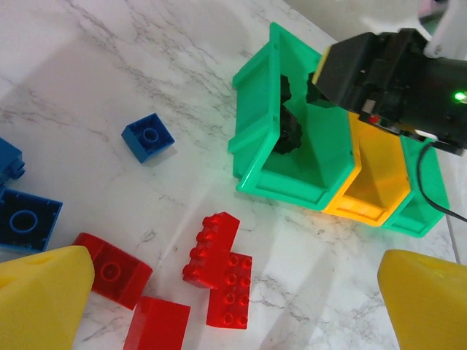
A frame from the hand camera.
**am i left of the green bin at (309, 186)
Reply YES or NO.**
YES

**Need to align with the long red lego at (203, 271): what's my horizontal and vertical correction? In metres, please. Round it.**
left 0.03 m / down 0.11 m

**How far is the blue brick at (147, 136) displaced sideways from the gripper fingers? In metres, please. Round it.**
left 0.08 m

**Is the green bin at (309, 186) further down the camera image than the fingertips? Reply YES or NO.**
NO

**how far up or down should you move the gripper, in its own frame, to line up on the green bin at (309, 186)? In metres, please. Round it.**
down 0.09 m

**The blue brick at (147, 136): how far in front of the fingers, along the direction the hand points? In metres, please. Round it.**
about 0.17 m

